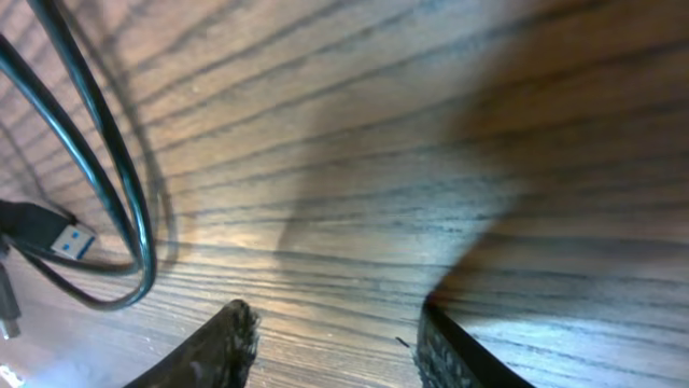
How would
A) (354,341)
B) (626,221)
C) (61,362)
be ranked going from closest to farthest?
1. (626,221)
2. (354,341)
3. (61,362)

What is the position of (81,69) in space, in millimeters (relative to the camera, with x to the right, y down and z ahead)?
(-71, -34, 95)

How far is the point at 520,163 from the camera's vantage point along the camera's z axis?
0.06 metres

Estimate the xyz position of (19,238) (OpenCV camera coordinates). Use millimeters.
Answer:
(-139, 20, 150)

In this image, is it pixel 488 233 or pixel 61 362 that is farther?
pixel 61 362

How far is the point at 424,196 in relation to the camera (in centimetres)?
7.5

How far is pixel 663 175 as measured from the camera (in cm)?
5.5

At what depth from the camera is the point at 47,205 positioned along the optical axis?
0.535 feet

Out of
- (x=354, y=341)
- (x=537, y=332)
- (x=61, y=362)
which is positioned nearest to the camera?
(x=537, y=332)

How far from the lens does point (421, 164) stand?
0.07 metres

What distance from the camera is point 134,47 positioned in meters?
0.09

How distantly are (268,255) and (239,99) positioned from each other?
0.05 meters

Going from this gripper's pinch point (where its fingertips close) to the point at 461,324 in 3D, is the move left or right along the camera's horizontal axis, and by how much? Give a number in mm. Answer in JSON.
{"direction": "right", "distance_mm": 32}

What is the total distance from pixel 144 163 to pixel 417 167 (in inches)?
3.48

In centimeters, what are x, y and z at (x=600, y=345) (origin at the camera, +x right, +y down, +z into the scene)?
(5.8, 3.4, 7.7)

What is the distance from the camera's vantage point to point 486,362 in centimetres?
6.3

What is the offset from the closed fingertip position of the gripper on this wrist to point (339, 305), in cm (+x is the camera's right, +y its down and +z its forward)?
(0.0, 0.1, 1.5)

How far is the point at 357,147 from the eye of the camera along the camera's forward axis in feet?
0.25

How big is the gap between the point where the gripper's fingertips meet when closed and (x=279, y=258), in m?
0.03

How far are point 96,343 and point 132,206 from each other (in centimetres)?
23.2

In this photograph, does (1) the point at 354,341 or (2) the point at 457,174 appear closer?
(2) the point at 457,174

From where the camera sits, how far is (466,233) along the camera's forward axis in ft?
0.25

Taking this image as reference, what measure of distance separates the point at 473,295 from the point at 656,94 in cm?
5.4

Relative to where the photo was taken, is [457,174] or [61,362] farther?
[61,362]

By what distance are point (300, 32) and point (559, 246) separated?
0.07 meters

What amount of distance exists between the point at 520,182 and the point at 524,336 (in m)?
0.04

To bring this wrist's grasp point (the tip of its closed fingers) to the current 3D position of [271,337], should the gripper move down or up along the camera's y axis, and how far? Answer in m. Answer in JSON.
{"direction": "down", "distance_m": 0.024}
